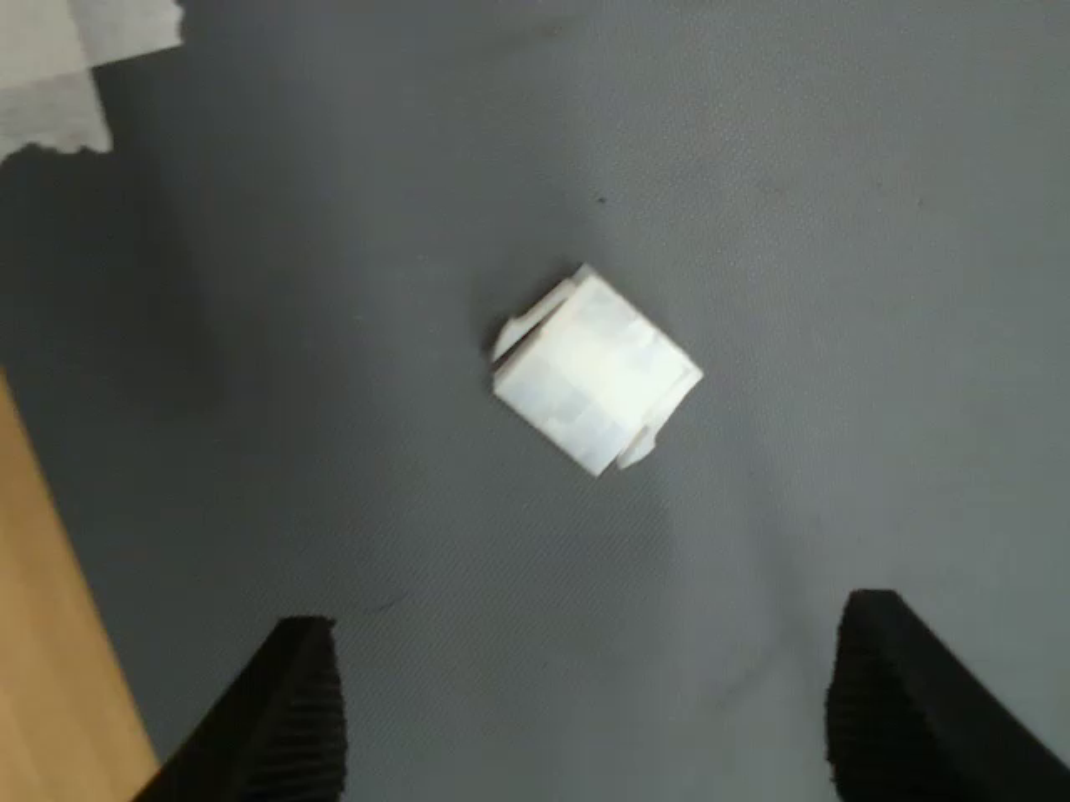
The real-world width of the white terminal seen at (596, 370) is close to 2.9cm.
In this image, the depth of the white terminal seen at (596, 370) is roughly 16.1cm.
